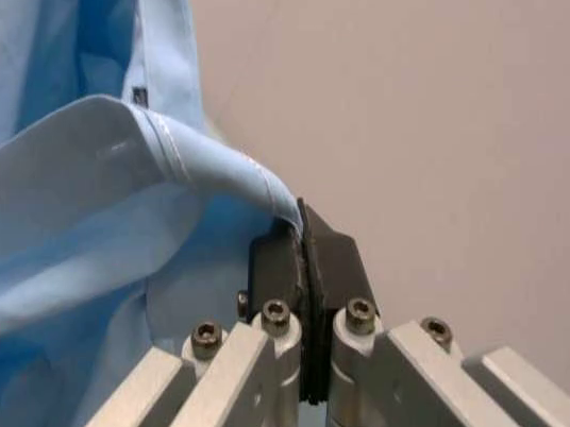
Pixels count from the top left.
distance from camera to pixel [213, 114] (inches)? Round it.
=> 27
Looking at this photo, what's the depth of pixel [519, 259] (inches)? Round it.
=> 20
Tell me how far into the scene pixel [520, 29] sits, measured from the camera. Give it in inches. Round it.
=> 19
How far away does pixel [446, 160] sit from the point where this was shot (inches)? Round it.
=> 21
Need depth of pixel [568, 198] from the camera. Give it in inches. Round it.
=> 19
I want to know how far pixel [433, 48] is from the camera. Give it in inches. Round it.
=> 21
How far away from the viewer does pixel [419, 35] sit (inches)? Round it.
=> 21
